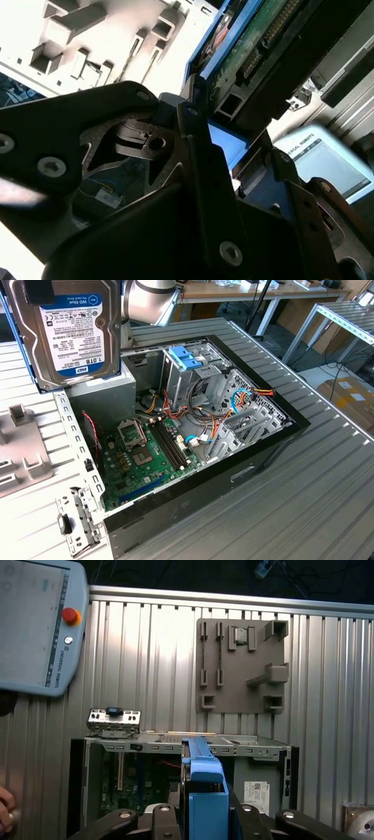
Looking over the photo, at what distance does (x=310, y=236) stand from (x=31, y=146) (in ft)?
0.259

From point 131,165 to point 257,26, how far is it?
65.80 inches

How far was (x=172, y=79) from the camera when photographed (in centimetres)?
54.6

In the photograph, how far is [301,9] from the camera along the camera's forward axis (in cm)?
10.9

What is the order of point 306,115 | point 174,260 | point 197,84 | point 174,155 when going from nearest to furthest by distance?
point 174,260, point 174,155, point 197,84, point 306,115

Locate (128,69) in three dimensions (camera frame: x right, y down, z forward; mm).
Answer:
(-105, -126, 538)

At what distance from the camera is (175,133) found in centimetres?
11.1

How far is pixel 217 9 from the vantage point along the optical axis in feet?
1.021

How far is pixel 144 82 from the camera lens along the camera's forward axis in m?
0.551

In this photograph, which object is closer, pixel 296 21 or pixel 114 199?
pixel 296 21

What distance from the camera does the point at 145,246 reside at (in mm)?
68

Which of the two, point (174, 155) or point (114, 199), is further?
point (114, 199)

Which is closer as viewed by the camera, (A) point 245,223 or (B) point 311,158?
(A) point 245,223

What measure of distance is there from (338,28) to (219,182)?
3.00 inches

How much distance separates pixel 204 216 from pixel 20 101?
68.29 inches

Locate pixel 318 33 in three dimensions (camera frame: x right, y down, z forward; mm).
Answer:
(50, -41, 111)

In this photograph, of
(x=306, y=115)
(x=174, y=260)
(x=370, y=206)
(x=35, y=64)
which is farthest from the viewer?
(x=370, y=206)

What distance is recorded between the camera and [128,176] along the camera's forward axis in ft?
5.868

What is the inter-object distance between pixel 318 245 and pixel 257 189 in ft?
0.137

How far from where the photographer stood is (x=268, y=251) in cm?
8.0

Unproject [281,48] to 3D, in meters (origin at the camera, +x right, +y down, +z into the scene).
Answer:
(0.038, -0.037, 0.117)

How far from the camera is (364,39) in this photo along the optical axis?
327 mm

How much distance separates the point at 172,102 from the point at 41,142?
6.1 centimetres
